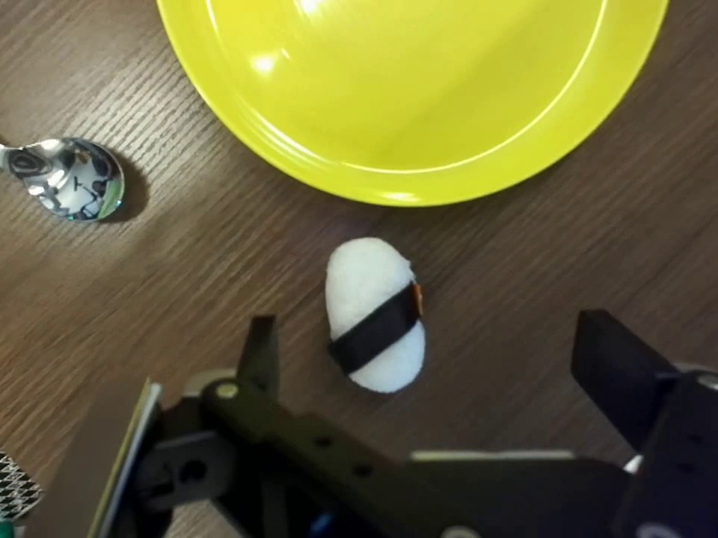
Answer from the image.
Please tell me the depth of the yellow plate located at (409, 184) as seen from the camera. 20.3 centimeters, roughly.
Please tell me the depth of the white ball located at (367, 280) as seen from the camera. 18.8 centimeters, roughly.
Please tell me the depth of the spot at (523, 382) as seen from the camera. 22.4 centimeters, roughly.
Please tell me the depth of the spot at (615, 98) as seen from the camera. 19.7 centimeters, roughly.
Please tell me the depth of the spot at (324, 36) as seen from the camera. 20.1 centimeters, roughly.
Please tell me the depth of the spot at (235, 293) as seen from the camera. 21.1 centimeters, roughly.
